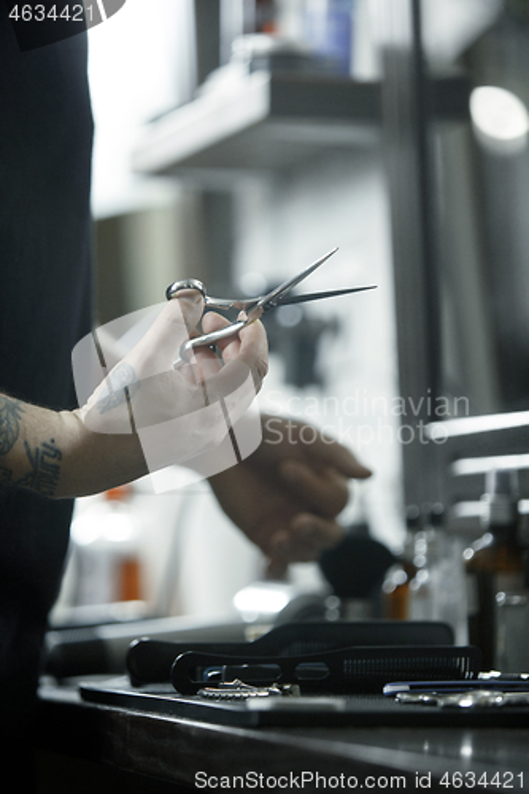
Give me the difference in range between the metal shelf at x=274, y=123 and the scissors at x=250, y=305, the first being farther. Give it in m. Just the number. 0.96
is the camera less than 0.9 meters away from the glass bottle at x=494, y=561 No
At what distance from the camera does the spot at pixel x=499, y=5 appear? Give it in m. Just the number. 1.65
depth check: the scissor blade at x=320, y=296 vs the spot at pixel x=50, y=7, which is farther spot at pixel x=50, y=7
